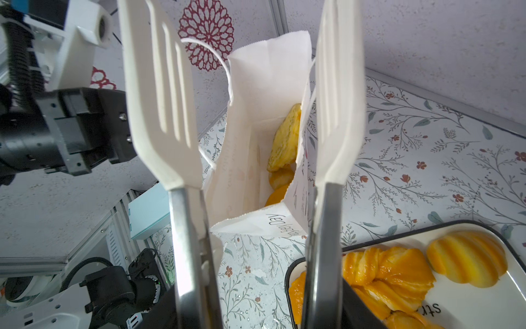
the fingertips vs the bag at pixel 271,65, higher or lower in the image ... Lower.
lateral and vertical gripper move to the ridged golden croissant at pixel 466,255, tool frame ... Right: 30.2cm, down: 14.9cm.
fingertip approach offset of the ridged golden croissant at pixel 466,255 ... 11.5cm.
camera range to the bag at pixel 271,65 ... 26.1cm.
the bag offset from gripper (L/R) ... Right: 1.8cm.
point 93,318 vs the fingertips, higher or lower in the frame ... Lower.
